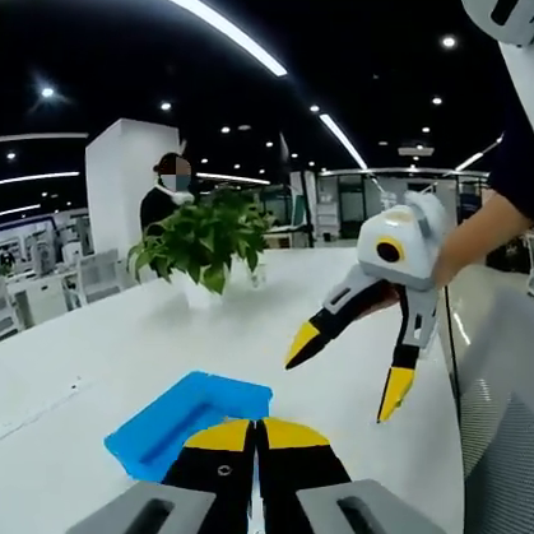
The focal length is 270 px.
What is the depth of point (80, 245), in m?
2.99
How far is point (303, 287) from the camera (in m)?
0.89
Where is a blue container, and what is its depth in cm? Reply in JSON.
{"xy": [204, 399], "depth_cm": 35.0}
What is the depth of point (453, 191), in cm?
442.0
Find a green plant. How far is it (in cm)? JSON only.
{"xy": [204, 233], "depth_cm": 63.0}
